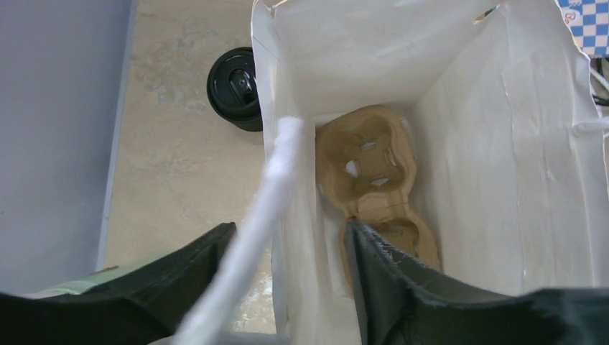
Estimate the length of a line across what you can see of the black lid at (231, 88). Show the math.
Physical span ~ 8.3 cm
Endpoints: (227, 52), (237, 126)
Apparent span = sqrt((237 - 227)**2 + (126 - 52)**2) = 75 px
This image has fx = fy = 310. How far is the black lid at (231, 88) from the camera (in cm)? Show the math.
Depth = focal length * physical span / apparent span = 310 * 8.3 / 75 = 34.3 cm
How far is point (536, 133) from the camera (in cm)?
14.3
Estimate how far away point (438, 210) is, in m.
0.296
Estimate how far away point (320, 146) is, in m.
0.351
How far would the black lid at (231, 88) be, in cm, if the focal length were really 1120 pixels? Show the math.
Depth = focal length * physical span / apparent span = 1120 * 8.3 / 75 = 123.9 cm
